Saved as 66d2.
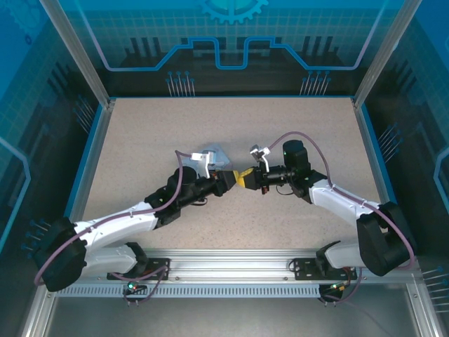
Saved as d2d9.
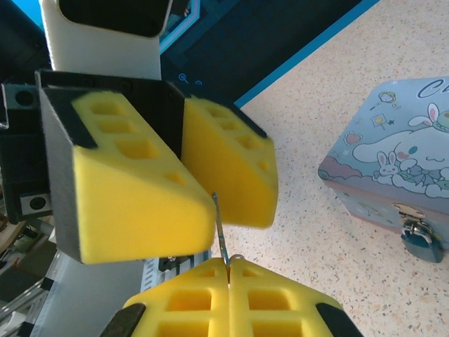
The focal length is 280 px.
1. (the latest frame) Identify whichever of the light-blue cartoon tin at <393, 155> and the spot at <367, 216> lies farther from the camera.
spot at <367, 216>
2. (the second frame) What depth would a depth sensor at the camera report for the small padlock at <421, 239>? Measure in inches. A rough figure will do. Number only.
8
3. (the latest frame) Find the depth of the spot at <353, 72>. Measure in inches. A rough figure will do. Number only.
18
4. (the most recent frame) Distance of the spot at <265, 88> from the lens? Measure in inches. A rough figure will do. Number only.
26
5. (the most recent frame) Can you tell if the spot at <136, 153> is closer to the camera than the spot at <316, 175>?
yes
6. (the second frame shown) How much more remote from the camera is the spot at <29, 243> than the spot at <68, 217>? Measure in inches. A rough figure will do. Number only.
89
